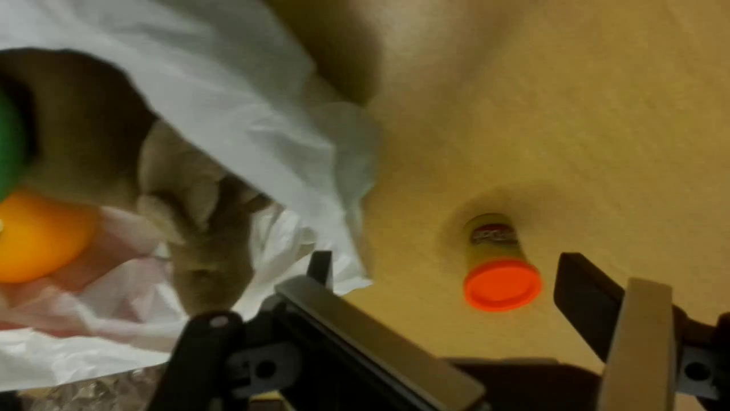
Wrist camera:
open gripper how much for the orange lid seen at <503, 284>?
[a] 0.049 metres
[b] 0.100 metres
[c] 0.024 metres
a
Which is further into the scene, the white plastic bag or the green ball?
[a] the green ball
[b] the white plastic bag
a
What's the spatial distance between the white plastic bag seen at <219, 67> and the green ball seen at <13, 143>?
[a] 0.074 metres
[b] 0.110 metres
b
